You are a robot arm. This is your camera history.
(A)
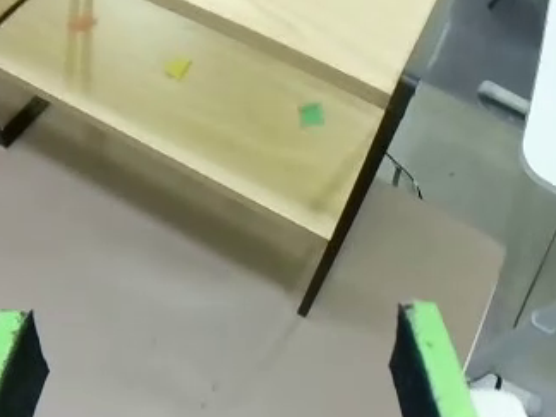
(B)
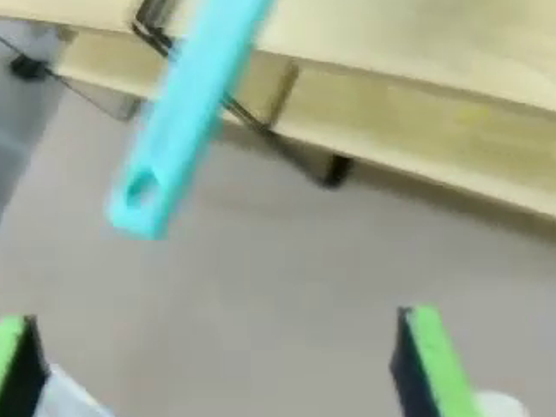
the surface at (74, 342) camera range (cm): 86.9
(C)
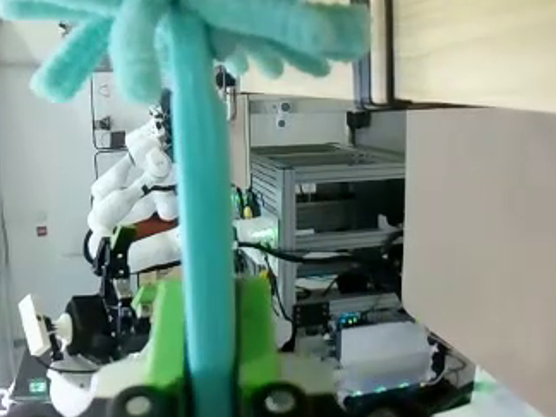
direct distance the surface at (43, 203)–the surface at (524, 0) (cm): 550.5
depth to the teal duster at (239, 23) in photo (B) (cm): 22.7
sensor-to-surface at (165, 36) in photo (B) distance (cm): 46.6
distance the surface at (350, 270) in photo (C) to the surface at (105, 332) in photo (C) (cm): 184.0
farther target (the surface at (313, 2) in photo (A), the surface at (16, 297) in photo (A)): surface at (16, 297) in photo (A)
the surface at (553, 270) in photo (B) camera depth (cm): 58.7
